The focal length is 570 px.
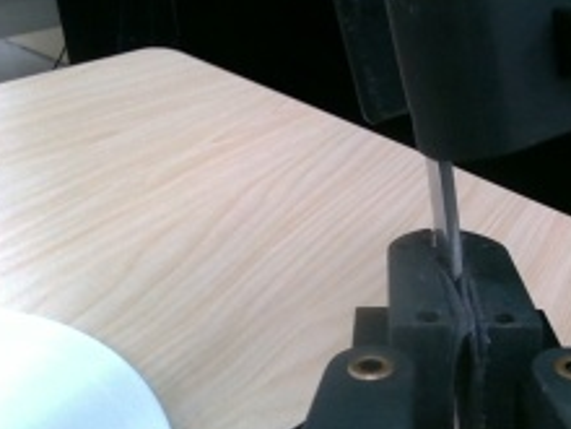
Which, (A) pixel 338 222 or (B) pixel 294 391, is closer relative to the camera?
(B) pixel 294 391

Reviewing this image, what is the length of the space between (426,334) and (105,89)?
463mm

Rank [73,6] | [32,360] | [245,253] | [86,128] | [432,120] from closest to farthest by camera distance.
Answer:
[432,120]
[32,360]
[245,253]
[86,128]
[73,6]

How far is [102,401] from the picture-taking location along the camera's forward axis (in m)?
0.234

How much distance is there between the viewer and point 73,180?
38.3cm

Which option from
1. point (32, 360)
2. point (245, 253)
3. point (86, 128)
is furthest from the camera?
point (86, 128)

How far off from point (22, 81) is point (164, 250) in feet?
0.792

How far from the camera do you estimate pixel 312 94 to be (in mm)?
1235

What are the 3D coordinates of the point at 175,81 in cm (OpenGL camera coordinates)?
(-9.2, 11.4, -52.1)

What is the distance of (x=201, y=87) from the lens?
51.6 cm

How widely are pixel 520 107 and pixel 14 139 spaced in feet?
1.361

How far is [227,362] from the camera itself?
0.268 meters

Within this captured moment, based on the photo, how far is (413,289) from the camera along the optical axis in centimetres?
8.5

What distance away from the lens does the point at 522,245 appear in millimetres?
363

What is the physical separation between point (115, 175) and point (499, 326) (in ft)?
1.141

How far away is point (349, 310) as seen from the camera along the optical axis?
30.1 cm

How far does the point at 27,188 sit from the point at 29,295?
9.7cm

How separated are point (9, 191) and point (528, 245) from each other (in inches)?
12.91

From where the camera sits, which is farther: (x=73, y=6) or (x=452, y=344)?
(x=73, y=6)

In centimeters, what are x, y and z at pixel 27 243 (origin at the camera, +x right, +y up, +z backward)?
(-13.5, -1.6, -33.0)

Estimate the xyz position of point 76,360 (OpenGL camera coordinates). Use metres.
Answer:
(-0.085, -0.061, -0.251)

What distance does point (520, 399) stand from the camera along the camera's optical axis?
0.239 ft

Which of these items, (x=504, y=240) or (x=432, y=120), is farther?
(x=504, y=240)
